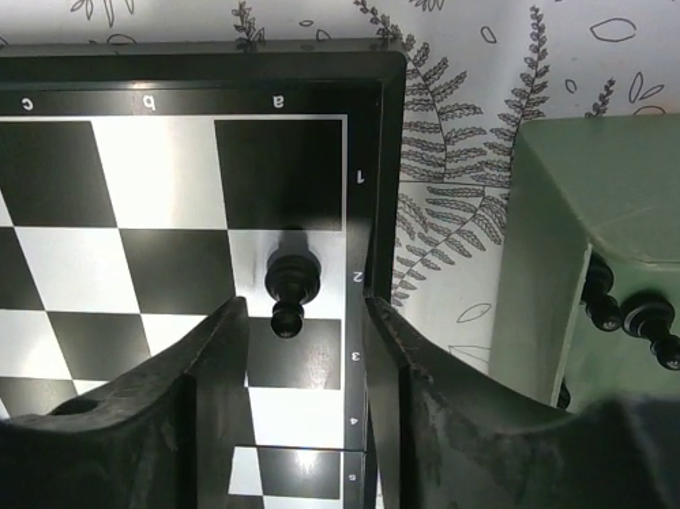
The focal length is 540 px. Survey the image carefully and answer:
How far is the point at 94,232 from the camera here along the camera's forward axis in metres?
0.148

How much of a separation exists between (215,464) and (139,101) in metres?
0.085

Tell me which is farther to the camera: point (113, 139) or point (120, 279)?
point (120, 279)

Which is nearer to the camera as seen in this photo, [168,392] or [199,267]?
[168,392]

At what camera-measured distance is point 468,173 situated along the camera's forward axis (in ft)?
0.502

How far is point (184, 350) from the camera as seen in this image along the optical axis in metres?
0.102

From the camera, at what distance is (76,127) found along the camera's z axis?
5.13 inches

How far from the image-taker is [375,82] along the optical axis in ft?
0.403

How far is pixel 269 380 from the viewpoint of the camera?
0.589ft

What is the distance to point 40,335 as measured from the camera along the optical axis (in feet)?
0.563

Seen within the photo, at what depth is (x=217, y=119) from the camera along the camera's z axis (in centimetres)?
12.8

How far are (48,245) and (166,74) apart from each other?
66 millimetres

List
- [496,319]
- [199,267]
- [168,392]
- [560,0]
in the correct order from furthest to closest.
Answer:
[496,319]
[199,267]
[560,0]
[168,392]

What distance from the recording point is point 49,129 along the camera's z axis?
131mm

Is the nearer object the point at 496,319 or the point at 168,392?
the point at 168,392

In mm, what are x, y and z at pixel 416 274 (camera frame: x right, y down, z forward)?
(24, 6, 173)

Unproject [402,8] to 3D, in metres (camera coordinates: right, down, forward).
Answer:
(0.015, -0.060, 0.129)

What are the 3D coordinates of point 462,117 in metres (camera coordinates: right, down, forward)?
(0.033, -0.037, 0.144)

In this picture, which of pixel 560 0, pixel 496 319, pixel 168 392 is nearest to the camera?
pixel 168 392

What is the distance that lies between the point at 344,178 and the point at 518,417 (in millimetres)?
81

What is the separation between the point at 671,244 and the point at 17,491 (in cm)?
9.6

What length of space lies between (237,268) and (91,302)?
50 mm

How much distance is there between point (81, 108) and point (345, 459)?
15.1 cm
